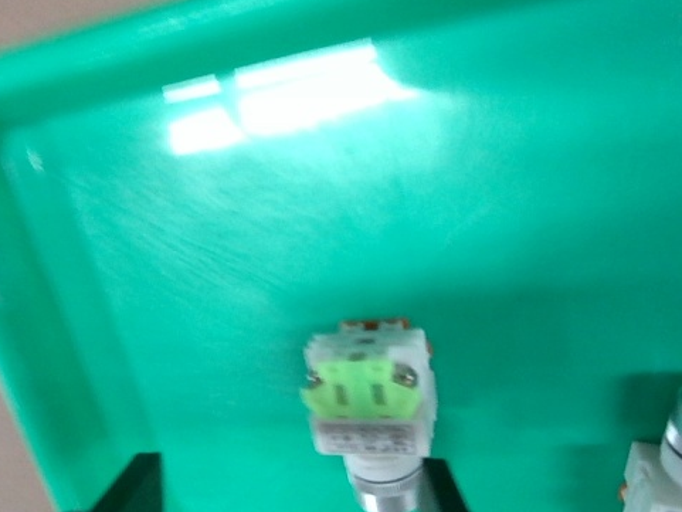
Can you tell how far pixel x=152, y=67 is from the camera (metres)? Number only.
0.165

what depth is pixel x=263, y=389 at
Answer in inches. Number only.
8.3

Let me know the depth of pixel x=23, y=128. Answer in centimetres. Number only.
19.7

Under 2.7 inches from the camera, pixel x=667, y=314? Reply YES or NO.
NO

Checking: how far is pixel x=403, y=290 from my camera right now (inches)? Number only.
7.2

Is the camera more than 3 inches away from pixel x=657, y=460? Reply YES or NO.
YES

